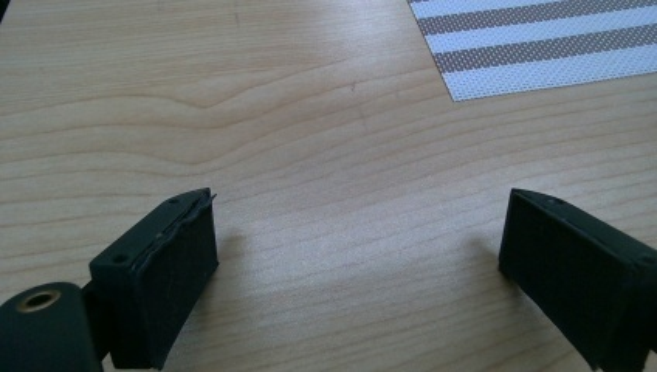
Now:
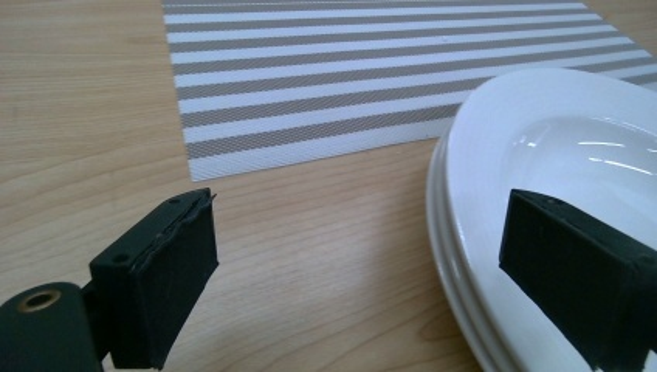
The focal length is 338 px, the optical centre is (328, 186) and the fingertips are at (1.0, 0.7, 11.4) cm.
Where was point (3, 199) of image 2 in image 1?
[245, 111]
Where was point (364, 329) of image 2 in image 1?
out of view
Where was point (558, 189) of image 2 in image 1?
out of view
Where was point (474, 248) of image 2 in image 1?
out of view
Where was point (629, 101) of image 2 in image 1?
out of view
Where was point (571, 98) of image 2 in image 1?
out of view
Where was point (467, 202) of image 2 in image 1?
out of view
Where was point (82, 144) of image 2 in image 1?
[313, 53]
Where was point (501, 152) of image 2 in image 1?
out of view
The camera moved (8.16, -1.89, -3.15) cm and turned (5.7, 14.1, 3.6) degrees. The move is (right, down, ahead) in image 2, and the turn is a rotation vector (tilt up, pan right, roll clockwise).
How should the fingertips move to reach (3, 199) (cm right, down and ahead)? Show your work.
In image 1: (245, 111)
Lens distortion: small
With the camera's turn undone = (245, 111) rotated by (-5.7, -14.1, -3.6) degrees = (147, 149)
Shift in x = 147 − 3 = 144 px
Pixels from centre = 147 − 328 = -181 px
Depth = (focal length × move right − pixels from centre × move ahead) ÷ shift = (338 × 8.16 − (-181) × (-3.15)) ÷ 144 = (2758.08 − 570.15) ÷ 144 = 2187.93 ÷ 144 = 15.2 cm
Right of the camera ≈ -14.8 cm
Down from the camera ≈ 0.6 cm
From the fingertips = (right, down, depth) − fingertips = (-14.8, 0.6, 15.2) − (1.0, 0.7, 11.4) = (-15.8, -0.1, 3.8) cm
Between the fingers? no
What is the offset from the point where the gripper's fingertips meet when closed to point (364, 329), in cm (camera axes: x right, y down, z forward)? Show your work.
In image 1: out of view, so can't triangulate
Estimated depth ≈ 14.4 cm
Right of the camera = (x − centre x) × depth ÷ focal length = (364 − 328) × 14.4 ÷ 338 = 1.5 cm
Down from the camera = (y − centre y) × depth ÷ focal length = (329 − 186) × 14.4 ÷ 338 = 6.1 cm
From the fingertips = (right, down, depth) − fingertips = (1.5, 6.1, 14.4) − (1.0, 0.7, 11.4) = (0.5, 5.4, 3.0) cm
Between the fingers? no
